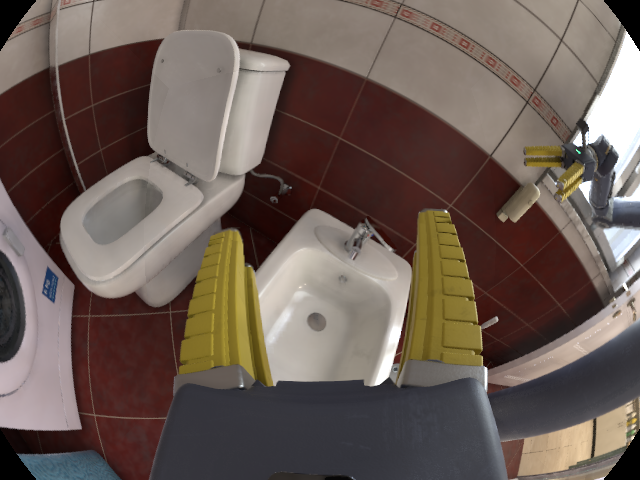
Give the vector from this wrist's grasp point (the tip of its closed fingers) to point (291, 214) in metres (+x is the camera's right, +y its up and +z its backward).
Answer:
(-0.122, 0.108, -0.754)

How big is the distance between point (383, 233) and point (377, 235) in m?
0.017

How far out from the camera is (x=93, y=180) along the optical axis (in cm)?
56.5

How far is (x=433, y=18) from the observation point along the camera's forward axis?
297mm

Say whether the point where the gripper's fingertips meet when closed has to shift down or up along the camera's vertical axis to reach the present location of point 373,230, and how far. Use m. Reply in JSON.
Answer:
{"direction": "up", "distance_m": 0.028}

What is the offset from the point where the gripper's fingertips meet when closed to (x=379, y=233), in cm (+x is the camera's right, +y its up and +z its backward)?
(13.5, 2.0, -37.2)

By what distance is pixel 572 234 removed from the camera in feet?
1.348

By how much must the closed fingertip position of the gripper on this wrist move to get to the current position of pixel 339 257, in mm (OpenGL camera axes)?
(46, -43, -457)

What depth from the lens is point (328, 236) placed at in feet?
2.091

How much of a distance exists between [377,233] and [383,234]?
1.6 centimetres

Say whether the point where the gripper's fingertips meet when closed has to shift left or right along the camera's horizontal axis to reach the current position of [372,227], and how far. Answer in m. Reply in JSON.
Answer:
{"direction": "right", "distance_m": 0.121}

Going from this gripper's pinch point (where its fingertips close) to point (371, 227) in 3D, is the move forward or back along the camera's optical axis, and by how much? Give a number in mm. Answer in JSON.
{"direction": "forward", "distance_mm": 392}

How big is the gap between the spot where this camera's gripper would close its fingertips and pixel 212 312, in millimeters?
87

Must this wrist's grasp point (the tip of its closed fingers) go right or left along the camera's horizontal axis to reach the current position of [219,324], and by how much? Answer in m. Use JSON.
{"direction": "left", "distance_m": 0.044}

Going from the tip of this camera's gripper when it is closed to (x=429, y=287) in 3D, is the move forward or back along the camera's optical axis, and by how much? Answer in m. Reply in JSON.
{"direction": "back", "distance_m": 0.071}

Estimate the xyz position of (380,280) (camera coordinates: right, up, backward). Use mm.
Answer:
(169, -113, -605)

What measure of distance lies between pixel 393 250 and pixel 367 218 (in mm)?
115

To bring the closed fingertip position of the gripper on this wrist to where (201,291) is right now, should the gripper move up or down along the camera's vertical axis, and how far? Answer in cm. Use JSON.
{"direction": "down", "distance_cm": 1.8}

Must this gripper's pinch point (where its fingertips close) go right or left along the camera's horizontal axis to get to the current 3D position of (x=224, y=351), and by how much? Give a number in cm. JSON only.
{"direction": "left", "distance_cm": 3.8}

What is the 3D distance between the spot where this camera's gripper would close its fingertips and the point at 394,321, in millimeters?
474
